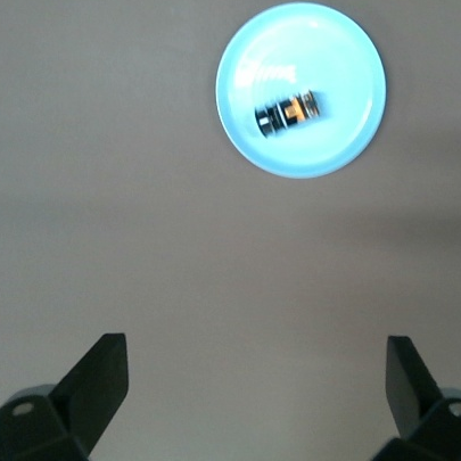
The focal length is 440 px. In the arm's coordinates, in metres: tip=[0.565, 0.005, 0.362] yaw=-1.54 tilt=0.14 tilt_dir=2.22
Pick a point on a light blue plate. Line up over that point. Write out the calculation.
Light blue plate: at (297, 48)
Spot straight below the gripper: (312, 193)
Error right in the picture ≈ -0.014 m
Error up in the picture ≈ 0.163 m
Picture right, in the arm's axes = (cos(yaw), sin(yaw)) = (cos(-1.54), sin(-1.54)) = (0.031, -1.000)
Picture up, in the arm's axes = (-sin(yaw), cos(yaw)) = (1.000, 0.031)
Move = error right · picture right + error up · picture up = -0.014 · (0.031, -1.000) + 0.163 · (1.000, 0.031) = (0.163, 0.019) m
Target = tip + move = (0.565, 0.005) + (0.163, 0.019) = (0.728, 0.024) m
Distance to move = √(0.163² + 0.019²) = 0.164 m
Lined up before moving (within 0.02 m)? 0.164 ≥ 0.02, so no
